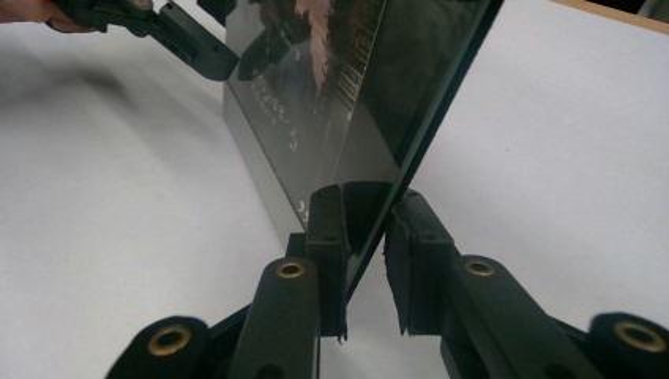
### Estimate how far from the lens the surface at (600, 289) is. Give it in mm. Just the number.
153

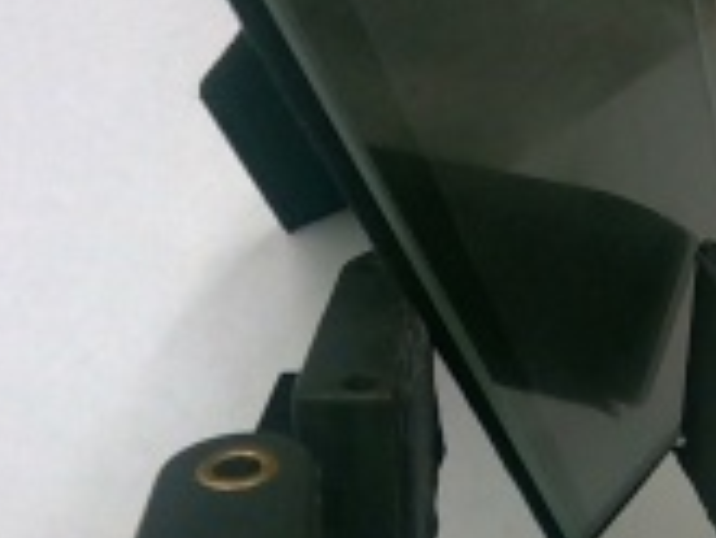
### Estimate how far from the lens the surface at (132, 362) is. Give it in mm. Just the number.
177

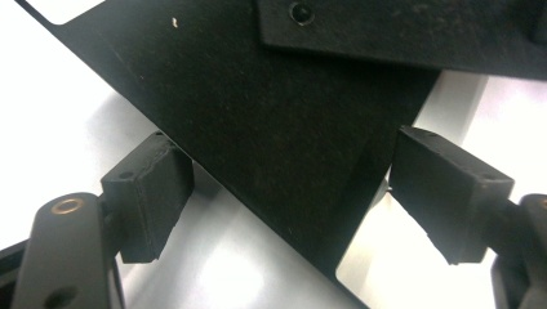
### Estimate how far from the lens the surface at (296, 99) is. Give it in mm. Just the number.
88

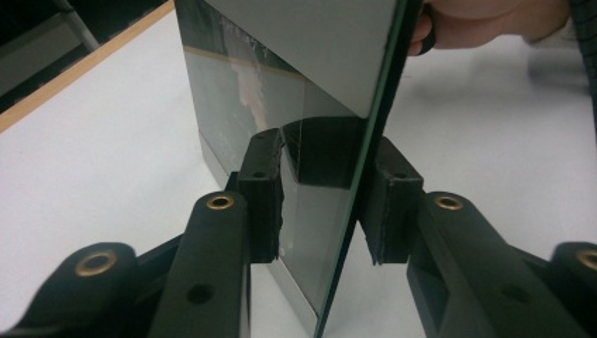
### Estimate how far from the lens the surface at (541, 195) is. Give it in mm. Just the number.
181

